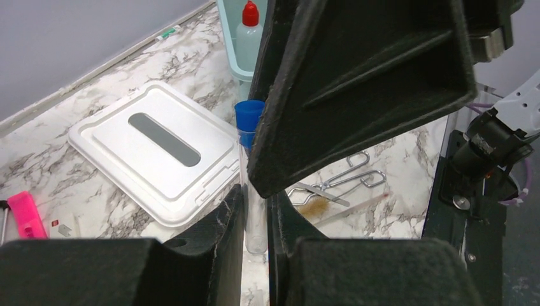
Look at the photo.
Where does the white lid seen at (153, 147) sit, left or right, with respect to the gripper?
left

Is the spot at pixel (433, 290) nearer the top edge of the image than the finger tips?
no

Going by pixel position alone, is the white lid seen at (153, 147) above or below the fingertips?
above

